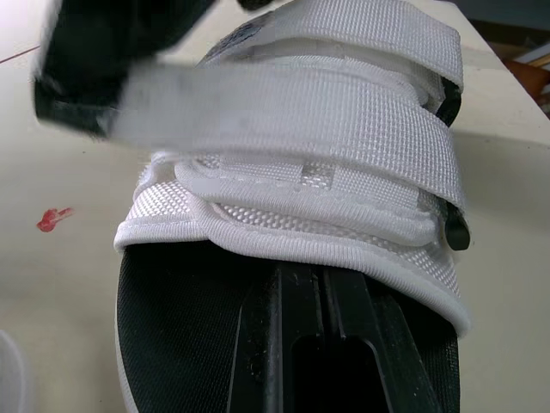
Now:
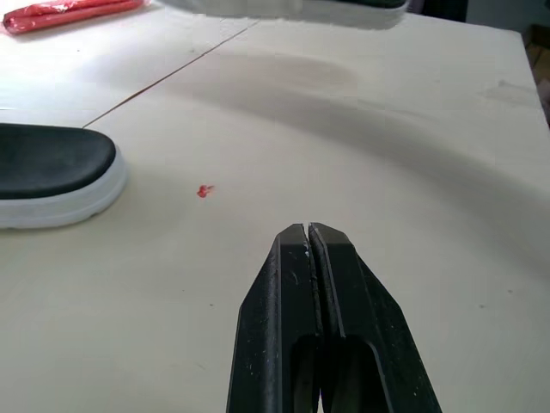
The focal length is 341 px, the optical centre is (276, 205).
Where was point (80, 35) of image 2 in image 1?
out of view
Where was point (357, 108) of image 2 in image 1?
hidden
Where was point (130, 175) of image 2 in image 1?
out of view
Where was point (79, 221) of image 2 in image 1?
out of view
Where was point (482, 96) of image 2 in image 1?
hidden
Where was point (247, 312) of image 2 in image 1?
on the gripper
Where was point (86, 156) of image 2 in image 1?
out of view
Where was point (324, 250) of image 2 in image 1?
on the gripper
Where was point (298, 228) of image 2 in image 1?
on the gripper
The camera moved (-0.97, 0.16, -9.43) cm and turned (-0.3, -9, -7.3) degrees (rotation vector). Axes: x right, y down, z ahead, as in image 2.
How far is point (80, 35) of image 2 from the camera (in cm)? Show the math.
In image 1: out of view, so can't triangulate
Depth by eye ≈ 42.5 cm
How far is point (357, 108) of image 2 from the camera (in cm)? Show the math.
In image 1: hidden, so can't triangulate
Depth by eye ≈ 33.6 cm
